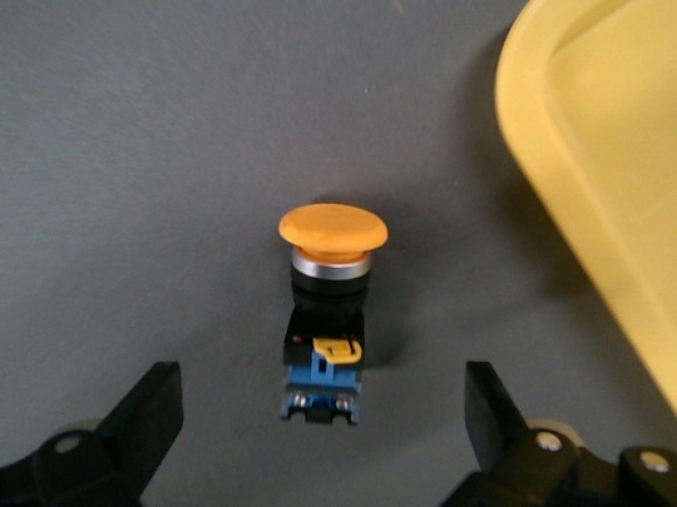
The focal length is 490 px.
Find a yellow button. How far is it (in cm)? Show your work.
Location: (332, 232)
Endpoints: (280, 233), (386, 233)
Size in pixels = 386 - 280 = 106 px
Real size ≈ 3.7 cm
Depth = focal length × real size / size in pixels = 490 × 3.7 / 106 = 17.1 cm
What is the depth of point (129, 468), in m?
0.116
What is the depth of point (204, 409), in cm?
21.8
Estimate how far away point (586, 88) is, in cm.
17.4
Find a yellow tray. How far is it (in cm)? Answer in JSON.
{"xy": [619, 87], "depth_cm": 17.4}
